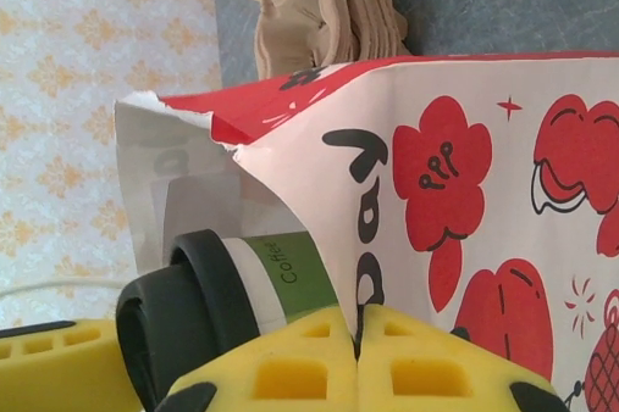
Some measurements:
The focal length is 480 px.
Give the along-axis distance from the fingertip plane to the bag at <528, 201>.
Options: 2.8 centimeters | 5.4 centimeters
5.4 centimeters
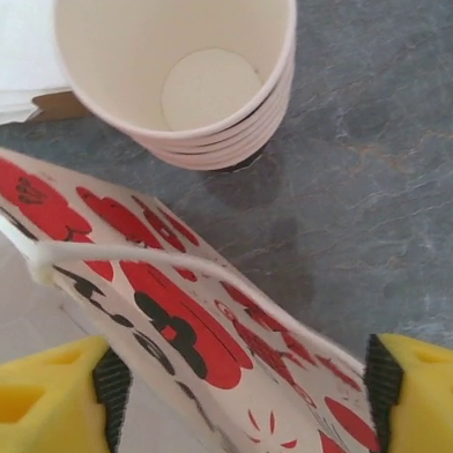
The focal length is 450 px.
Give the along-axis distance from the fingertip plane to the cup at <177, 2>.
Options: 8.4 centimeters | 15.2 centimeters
15.2 centimeters
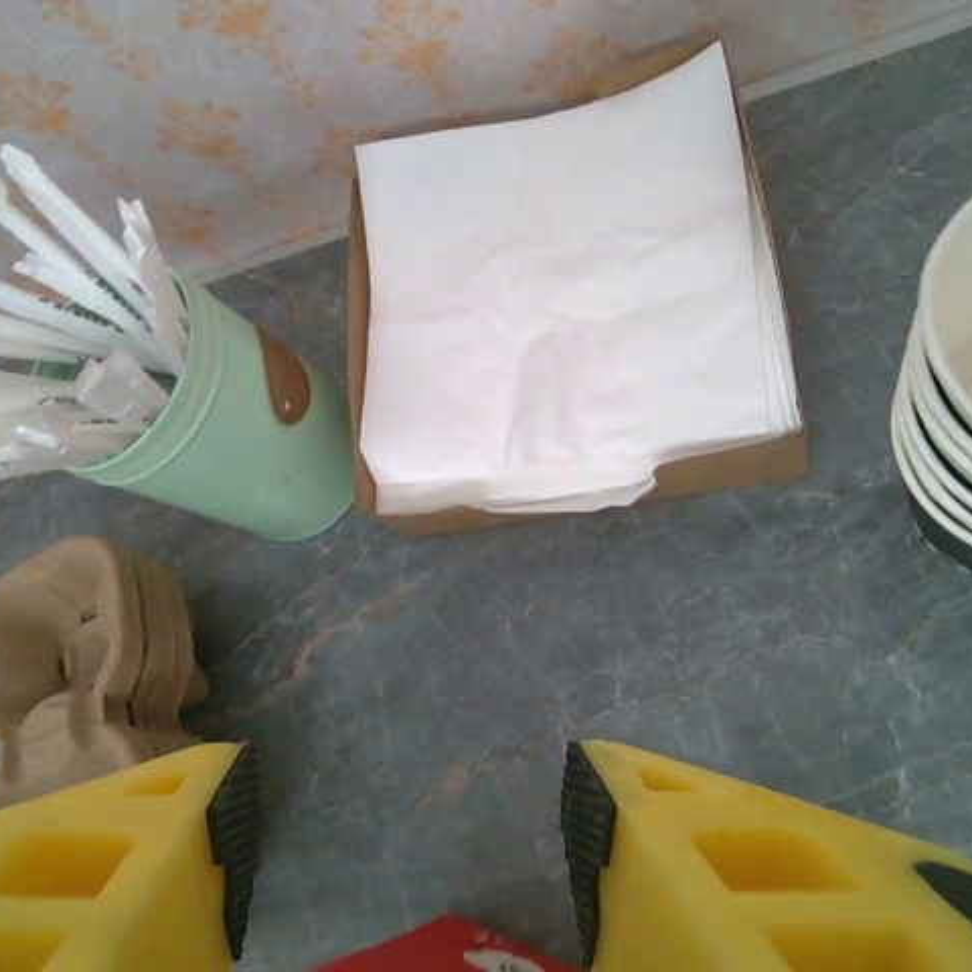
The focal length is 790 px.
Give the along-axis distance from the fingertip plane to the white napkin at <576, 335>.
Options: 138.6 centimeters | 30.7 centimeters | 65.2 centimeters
30.7 centimeters
